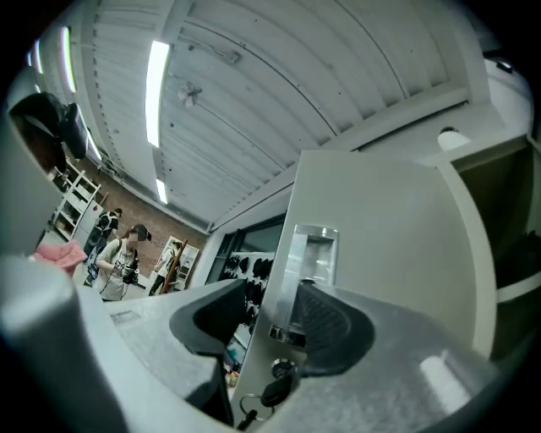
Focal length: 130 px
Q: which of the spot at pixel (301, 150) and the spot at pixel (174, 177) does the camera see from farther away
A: The spot at pixel (174, 177)
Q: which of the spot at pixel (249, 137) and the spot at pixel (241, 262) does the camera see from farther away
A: The spot at pixel (241, 262)
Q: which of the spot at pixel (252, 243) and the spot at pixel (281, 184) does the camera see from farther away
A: The spot at pixel (252, 243)
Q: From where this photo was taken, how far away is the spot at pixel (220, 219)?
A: About 3.63 m
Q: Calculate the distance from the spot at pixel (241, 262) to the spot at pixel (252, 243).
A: About 0.48 m
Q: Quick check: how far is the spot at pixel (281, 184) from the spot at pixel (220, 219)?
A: About 2.69 m
